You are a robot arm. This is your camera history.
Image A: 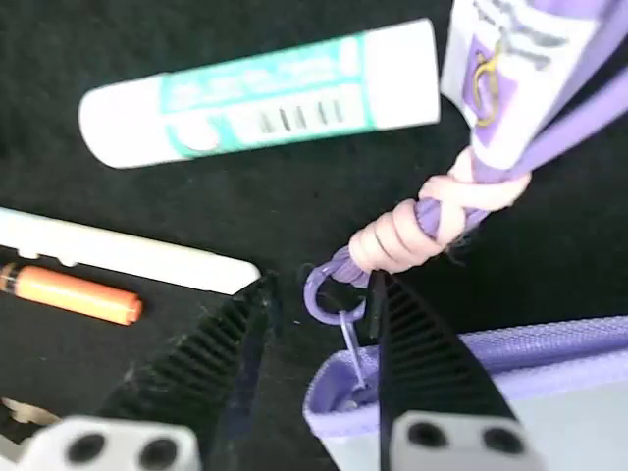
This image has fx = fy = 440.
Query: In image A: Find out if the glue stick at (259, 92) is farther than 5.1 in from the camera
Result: no
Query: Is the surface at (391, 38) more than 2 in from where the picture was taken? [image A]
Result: yes
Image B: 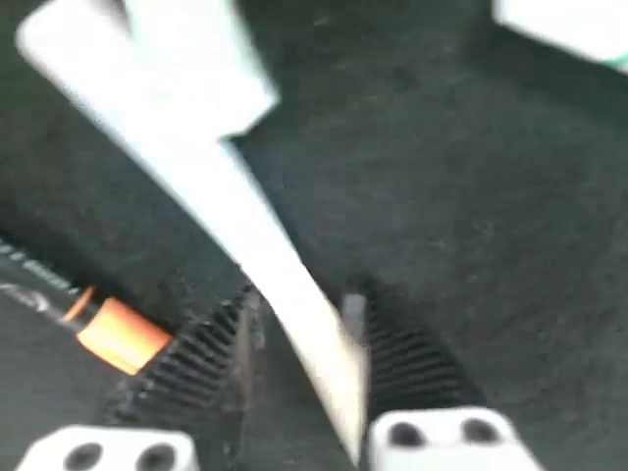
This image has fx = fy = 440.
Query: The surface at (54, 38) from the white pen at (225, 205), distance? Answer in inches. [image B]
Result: 1.9
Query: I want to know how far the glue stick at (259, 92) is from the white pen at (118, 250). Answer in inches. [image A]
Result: 3.1
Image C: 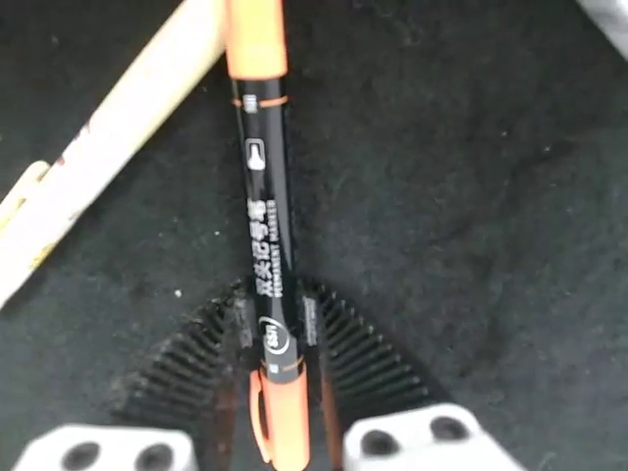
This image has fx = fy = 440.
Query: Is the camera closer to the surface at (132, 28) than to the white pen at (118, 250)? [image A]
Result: yes
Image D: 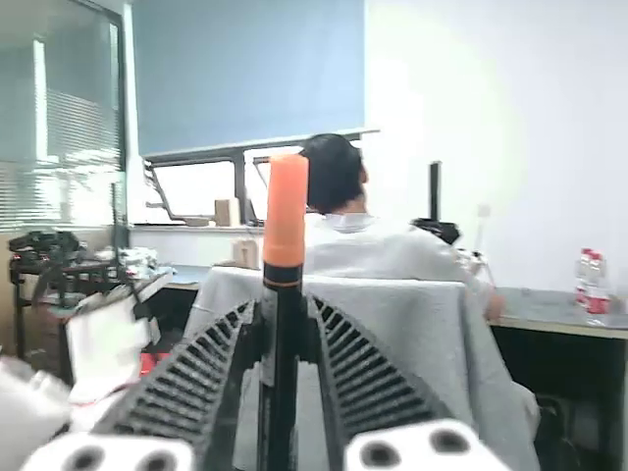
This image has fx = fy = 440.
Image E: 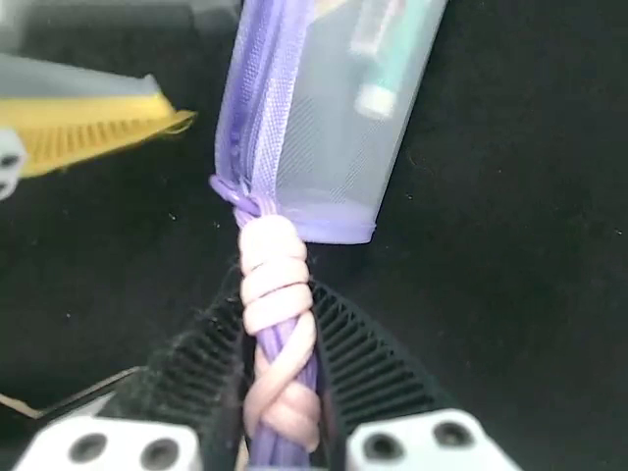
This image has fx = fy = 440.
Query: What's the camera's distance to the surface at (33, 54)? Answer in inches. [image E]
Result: 8.5
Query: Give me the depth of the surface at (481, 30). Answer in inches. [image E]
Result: 9.8
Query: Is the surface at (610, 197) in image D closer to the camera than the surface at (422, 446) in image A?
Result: no
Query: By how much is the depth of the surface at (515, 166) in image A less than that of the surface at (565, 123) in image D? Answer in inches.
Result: 64.6
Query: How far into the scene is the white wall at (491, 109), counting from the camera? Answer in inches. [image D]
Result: 74.1
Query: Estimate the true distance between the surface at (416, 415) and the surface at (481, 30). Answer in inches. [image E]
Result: 9.2
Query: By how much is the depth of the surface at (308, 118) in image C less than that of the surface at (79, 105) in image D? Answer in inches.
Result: 107.2
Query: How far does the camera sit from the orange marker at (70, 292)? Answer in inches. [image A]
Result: 6.2
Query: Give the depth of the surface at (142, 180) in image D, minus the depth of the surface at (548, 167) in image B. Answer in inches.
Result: 116.4
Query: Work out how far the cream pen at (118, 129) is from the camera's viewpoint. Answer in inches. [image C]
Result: 3.8
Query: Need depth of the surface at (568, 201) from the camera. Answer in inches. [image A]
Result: 4.4
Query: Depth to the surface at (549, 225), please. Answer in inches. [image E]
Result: 10.6
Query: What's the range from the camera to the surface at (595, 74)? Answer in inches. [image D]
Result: 65.9
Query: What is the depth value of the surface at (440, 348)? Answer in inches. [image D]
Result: 27.2
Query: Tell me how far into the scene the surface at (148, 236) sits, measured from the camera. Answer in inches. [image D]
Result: 117.3
